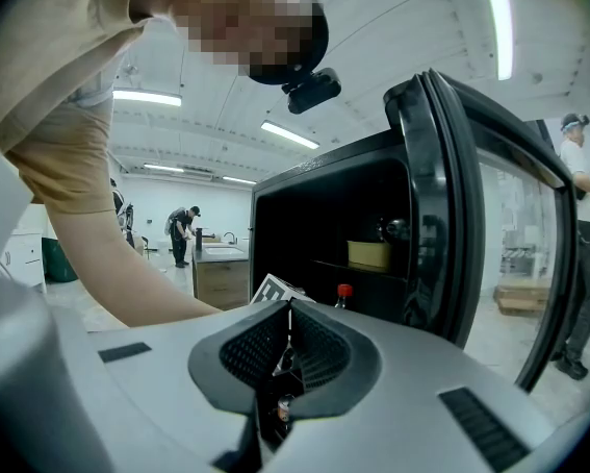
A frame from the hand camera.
(1) What depth does the camera see the spot at [347, 292] at? Tell me briefly.
Solution: Around 0.26 metres.
(2) is the tan container closer than 0.2 metres to the camera
Solution: No.
